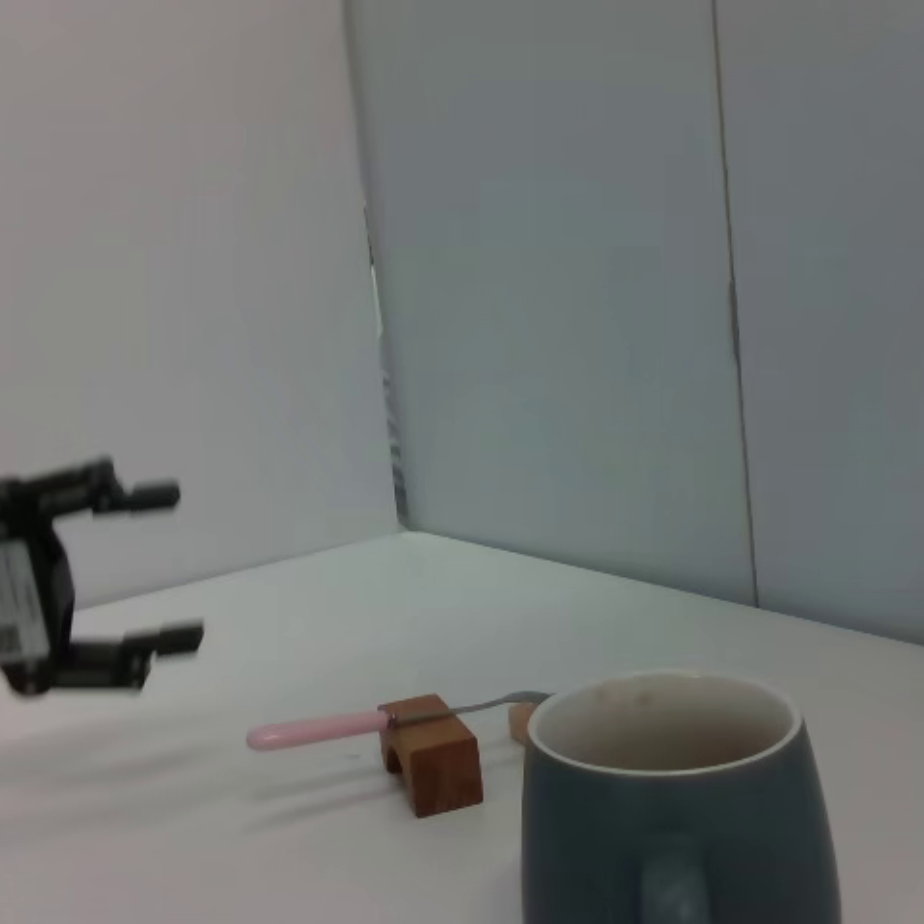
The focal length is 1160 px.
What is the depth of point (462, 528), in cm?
100.3
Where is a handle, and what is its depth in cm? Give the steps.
Position in the image: (360, 722)
Endpoints: (247, 741), (390, 720)
Size in pixels = sqrt((390 - 247)^2 + (741 - 720)^2) = 145 px
Actual size ≈ 6.3 cm
Distance = focal length * actual size / size in pixels = 1160 * 6.3 / 145 = 50.4 cm
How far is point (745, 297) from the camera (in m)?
0.697
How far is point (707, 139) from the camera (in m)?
0.698
